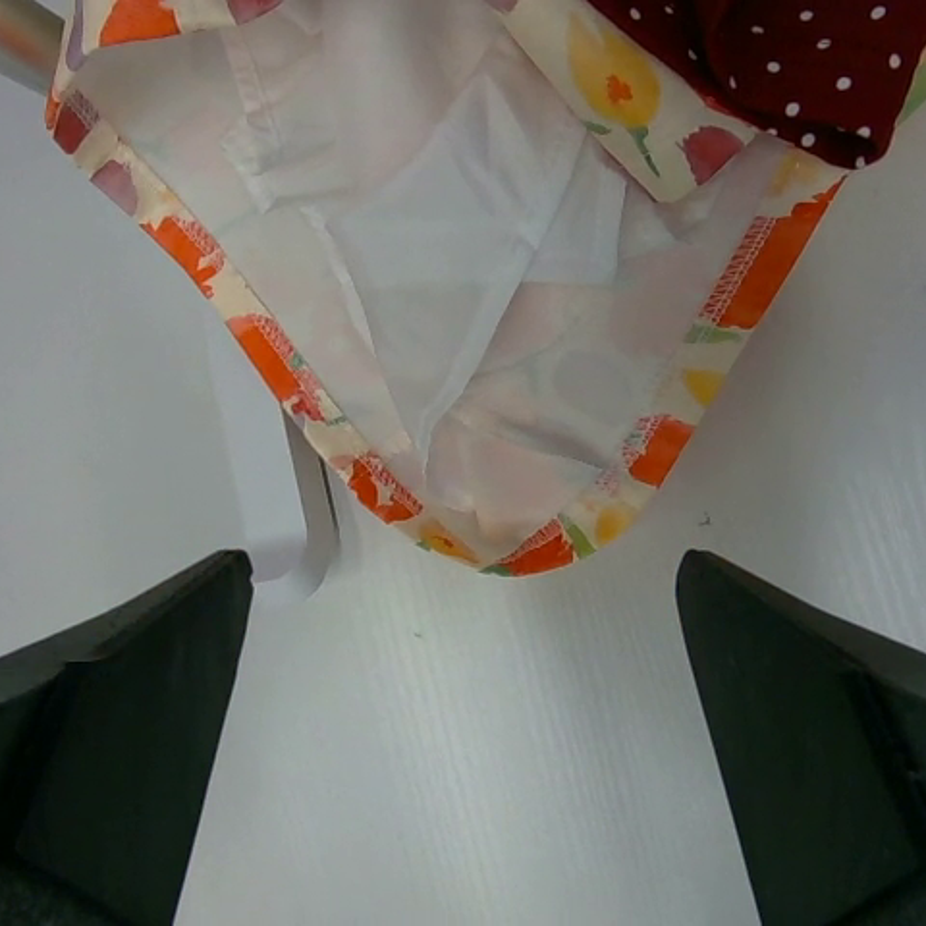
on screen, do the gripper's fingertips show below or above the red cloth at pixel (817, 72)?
In the picture, the gripper's fingertips are below the red cloth at pixel (817, 72).

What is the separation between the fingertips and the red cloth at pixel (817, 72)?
Something like 13.8 centimeters.

